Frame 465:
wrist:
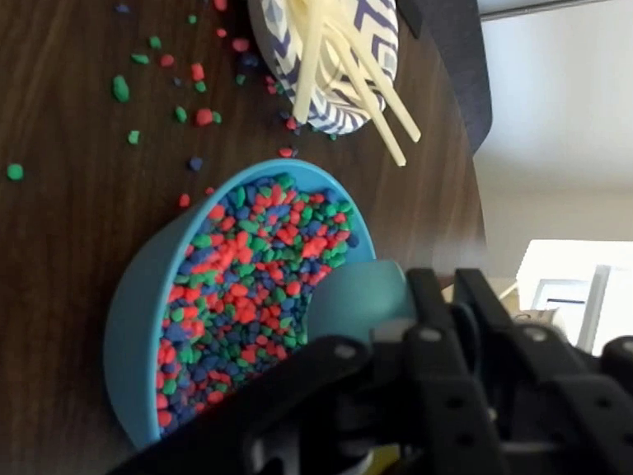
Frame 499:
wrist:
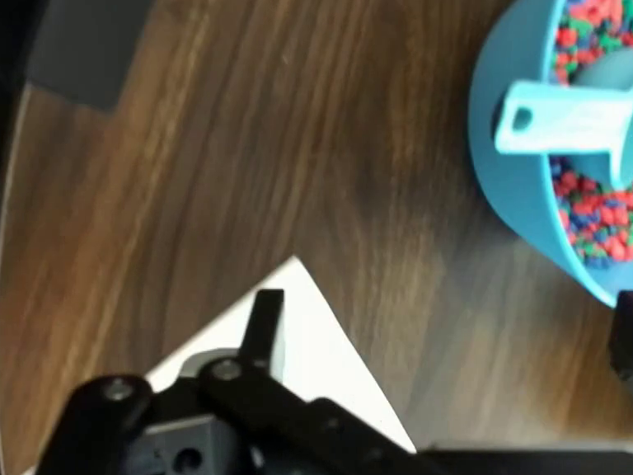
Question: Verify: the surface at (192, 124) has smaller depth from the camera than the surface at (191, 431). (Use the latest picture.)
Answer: No.

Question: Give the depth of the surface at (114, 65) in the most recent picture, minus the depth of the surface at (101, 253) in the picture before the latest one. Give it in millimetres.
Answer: -80mm.

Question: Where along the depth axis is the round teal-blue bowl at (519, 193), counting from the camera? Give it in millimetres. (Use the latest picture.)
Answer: 236mm.

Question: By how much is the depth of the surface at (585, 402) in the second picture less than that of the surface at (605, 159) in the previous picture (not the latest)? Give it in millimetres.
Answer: 1453mm.

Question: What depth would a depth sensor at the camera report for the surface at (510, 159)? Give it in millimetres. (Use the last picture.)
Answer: 231mm.

